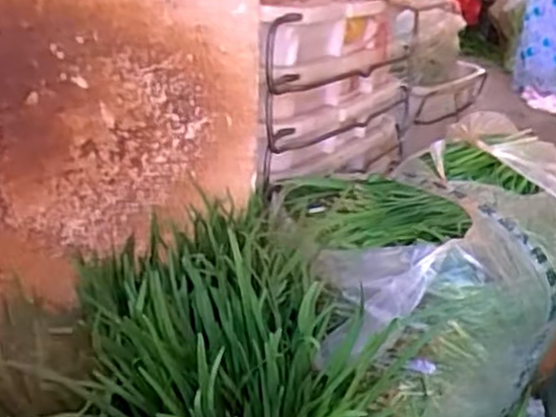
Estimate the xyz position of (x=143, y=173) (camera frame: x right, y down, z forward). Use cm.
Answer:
(-13.0, -3.2, 73.8)

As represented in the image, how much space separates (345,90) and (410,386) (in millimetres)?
461

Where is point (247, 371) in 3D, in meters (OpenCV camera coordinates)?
(-0.029, 0.170, 0.698)

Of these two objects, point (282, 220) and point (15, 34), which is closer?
point (15, 34)

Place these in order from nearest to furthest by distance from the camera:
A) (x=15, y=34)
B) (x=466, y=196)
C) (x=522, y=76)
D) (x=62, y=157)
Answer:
(x=15, y=34)
(x=62, y=157)
(x=466, y=196)
(x=522, y=76)

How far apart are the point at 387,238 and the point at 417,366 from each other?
162 millimetres

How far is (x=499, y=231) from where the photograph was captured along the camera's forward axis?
0.86 m

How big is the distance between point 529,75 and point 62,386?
2.32 meters

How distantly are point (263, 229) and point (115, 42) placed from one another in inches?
10.42

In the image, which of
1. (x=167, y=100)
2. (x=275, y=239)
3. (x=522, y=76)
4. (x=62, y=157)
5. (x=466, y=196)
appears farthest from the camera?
(x=522, y=76)

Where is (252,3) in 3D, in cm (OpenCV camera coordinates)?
(-2.0, -21.8, 77.2)

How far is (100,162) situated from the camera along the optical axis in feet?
2.27

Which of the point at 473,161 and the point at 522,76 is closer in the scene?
the point at 473,161

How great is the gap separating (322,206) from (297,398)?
0.852 ft

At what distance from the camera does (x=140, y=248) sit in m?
0.76

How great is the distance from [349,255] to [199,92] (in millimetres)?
242

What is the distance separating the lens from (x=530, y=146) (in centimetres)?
97.2

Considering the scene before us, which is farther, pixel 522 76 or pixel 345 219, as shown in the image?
pixel 522 76

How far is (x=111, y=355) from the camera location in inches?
26.03

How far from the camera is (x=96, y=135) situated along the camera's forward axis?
0.68 m

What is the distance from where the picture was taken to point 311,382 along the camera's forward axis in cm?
74.3

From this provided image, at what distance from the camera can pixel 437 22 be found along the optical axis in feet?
5.54

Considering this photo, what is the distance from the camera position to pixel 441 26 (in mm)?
1708
